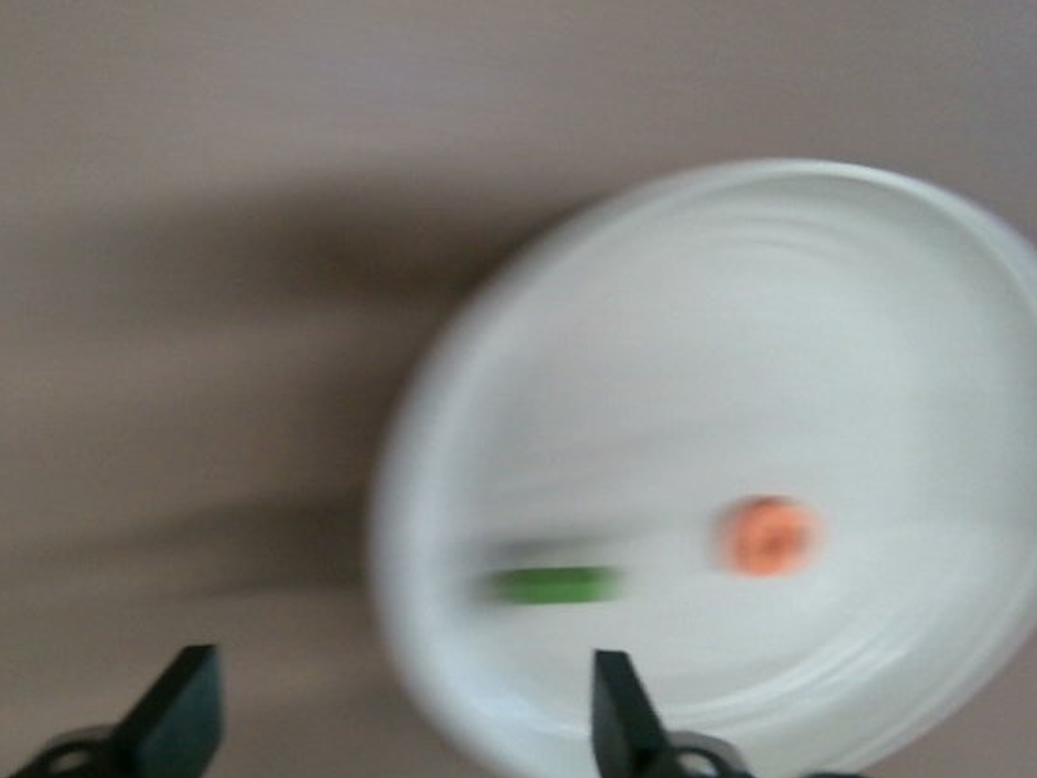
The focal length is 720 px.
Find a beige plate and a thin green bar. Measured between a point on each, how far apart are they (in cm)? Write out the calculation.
Beige plate: at (900, 296), depth ≈ 19.8 cm
Thin green bar: at (553, 583), depth ≈ 21.5 cm
Difference across the image ≈ 12.6 cm
Depth difference = 21.5 − 19.8 = 1.7 cm
Total distance = √(difference across the image² + depth difference²) = √(12.6² + 1.7²) = 12.7 cm
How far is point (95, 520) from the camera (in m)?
0.206
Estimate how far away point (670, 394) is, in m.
0.205
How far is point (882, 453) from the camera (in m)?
0.217
